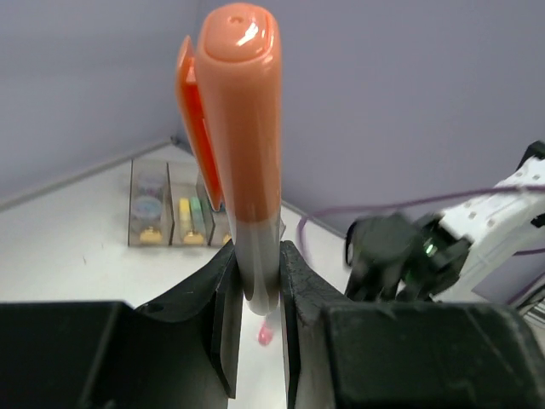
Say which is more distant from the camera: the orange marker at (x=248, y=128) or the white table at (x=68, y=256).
The white table
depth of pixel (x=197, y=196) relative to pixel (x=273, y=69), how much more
737 millimetres
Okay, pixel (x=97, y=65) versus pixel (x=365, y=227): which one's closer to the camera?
Pixel (x=365, y=227)
